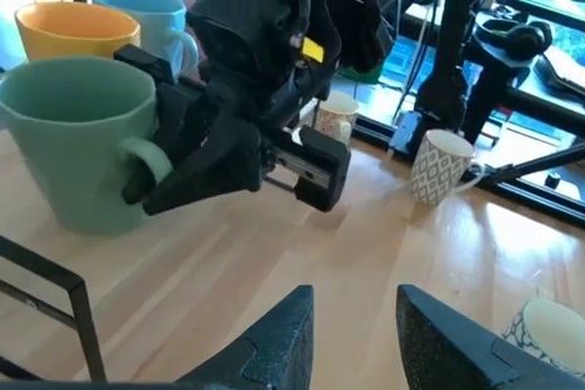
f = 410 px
Looking from the camera, should the label 'the blue mug seen at 166,41 is on the left of the green mug seen at 75,100' be rejected? -> Yes
If an ultrasonic sensor beside the lens pinged both, which echo would return last: the grey-patterned mug seen at 550,331 or the green mug seen at 75,100? -> The grey-patterned mug
Would pushing the green mug seen at 75,100 away from the blue mug seen at 166,41 send it rightward in this image? -> No
Scanning the gripper left-to-right across the camera view, does it line up with the grey-patterned mug seen at 550,331 after or before crossing where it is now? -> After
If a level laser beam moves upward across the image from its bottom, which of the green mug seen at 75,100 or the blue mug seen at 166,41 does it cross first? -> The green mug
